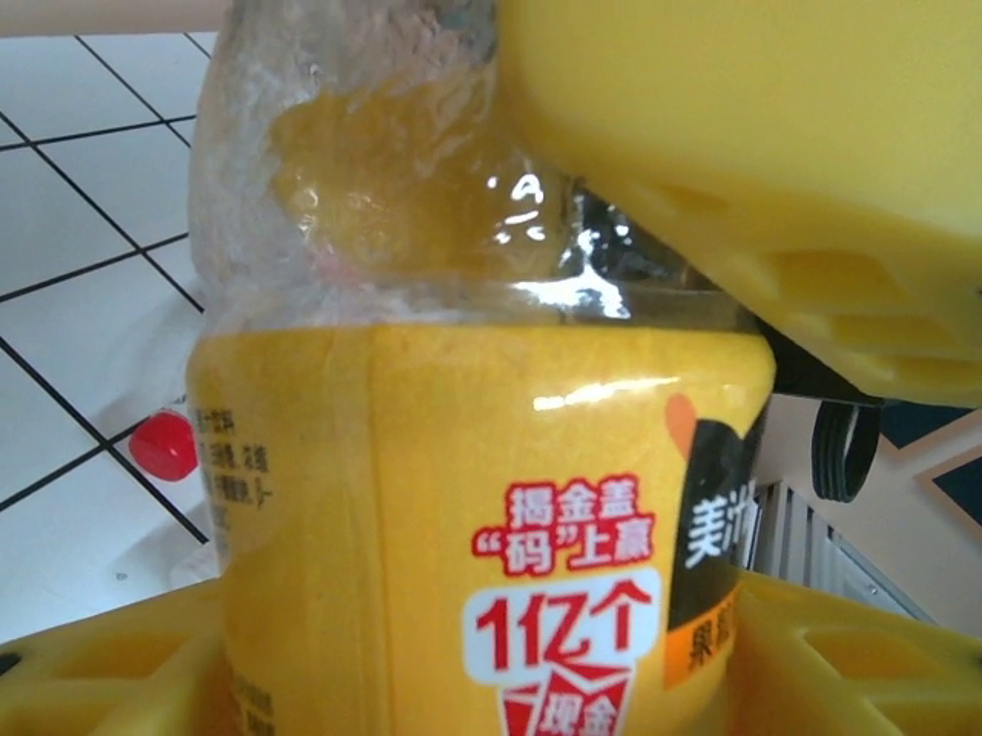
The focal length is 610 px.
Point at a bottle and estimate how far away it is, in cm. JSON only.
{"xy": [482, 425], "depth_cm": 4.6}
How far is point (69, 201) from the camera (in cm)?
37.9
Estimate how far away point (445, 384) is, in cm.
4.5
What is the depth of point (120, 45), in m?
0.49
